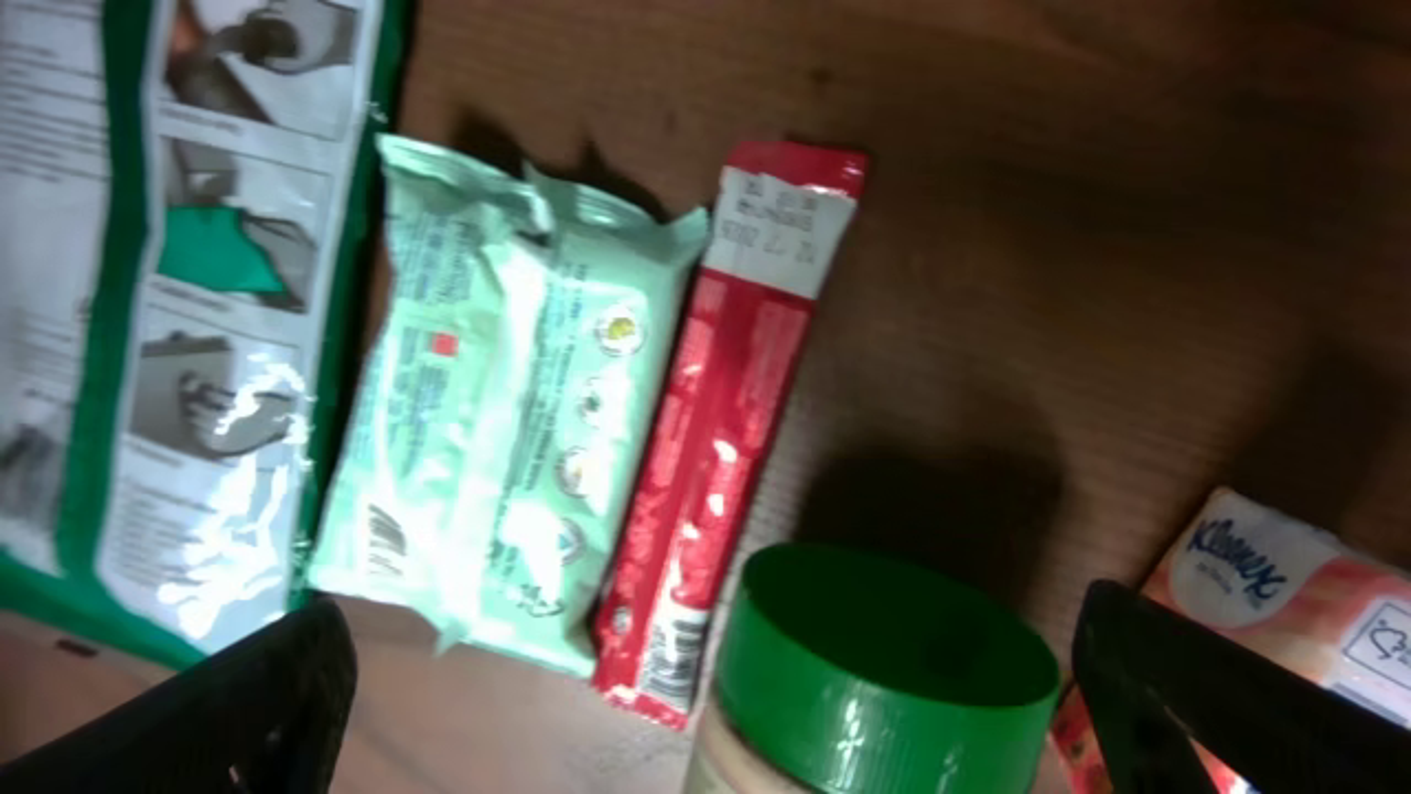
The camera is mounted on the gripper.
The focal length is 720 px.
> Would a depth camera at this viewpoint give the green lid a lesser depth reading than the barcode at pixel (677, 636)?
yes
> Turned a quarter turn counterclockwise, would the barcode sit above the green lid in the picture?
no
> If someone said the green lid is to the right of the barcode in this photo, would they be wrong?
no
